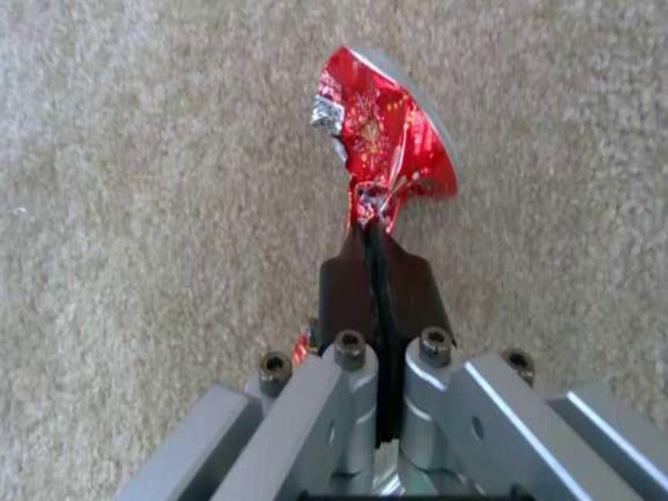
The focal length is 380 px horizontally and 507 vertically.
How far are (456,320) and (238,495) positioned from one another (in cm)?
10.8

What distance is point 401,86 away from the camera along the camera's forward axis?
0.434ft

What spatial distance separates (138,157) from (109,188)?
18 millimetres

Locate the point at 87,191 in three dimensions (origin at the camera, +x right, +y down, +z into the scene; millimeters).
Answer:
(-120, -21, 179)

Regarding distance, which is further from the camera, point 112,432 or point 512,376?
point 112,432

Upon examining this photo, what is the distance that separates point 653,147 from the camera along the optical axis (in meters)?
0.135

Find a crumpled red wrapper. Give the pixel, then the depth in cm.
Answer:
[383, 143], 13.5 cm

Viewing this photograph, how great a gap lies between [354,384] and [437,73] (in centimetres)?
10.9

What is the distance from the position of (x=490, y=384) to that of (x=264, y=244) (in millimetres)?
109

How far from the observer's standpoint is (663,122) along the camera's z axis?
0.443 ft

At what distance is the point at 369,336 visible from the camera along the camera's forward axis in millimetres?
95

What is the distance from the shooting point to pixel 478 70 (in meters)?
0.149

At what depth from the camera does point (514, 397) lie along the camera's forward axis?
71mm

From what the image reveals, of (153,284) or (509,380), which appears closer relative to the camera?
(509,380)

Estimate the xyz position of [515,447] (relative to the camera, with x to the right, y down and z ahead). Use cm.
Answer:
(3.2, 2.6, 6.6)

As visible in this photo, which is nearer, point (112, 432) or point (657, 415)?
point (657, 415)

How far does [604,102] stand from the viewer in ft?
0.456

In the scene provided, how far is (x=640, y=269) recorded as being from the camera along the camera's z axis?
0.134 metres
